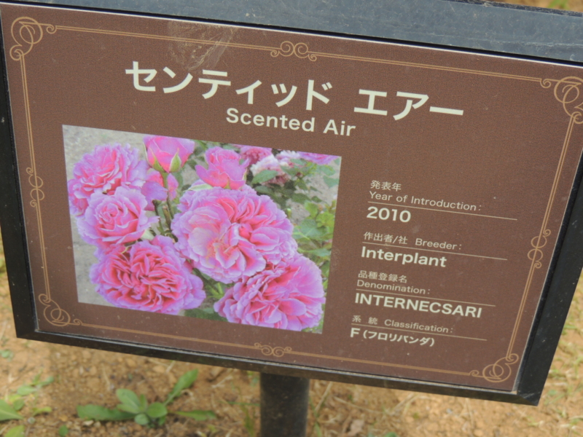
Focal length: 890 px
[request] From where this photo was taken, how far away is the small green leaf on ground seen at 101,413?
[reply] Around 55.9 cm.
[request] Is the surface at 77,289 farther from the camera than the green weed plant seen at 144,408? (yes/no)
[reply] No.
[request] what depth is the surface at 487,280 at
[reply] Around 42.4 cm.
[request] Estimate the distance from the camera to the surface at 54,118.
[reply] Around 41.8 cm.
[request] what's the real distance the green weed plant seen at 144,408 to the small green leaf on ground seen at 101,413
[reply] Around 2.7 cm.
[request] Is the separation between the surface at 38,311 and the camera under 30 cm? (yes/no)
[reply] No.
[request] Judging from the image, how far is the surface at 487,280 from the surface at 38,311?
[reply] Around 22.8 cm.
